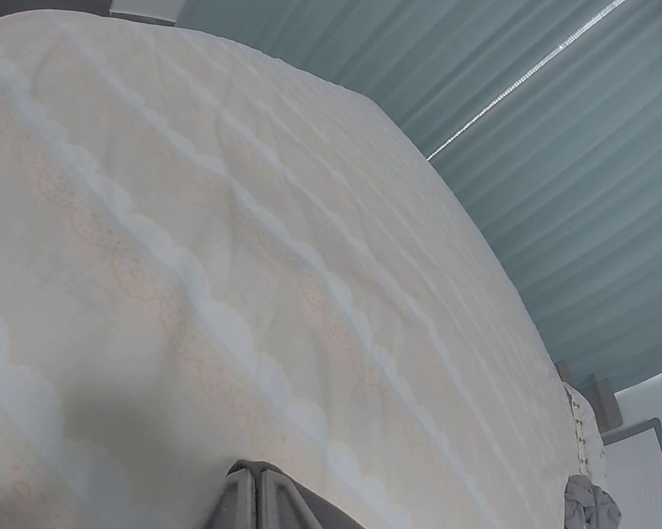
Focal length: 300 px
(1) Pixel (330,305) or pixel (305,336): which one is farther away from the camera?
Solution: pixel (330,305)
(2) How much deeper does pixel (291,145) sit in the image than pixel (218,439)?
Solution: ~19.8 cm
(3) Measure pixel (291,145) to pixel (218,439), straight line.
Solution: ~26.7 cm
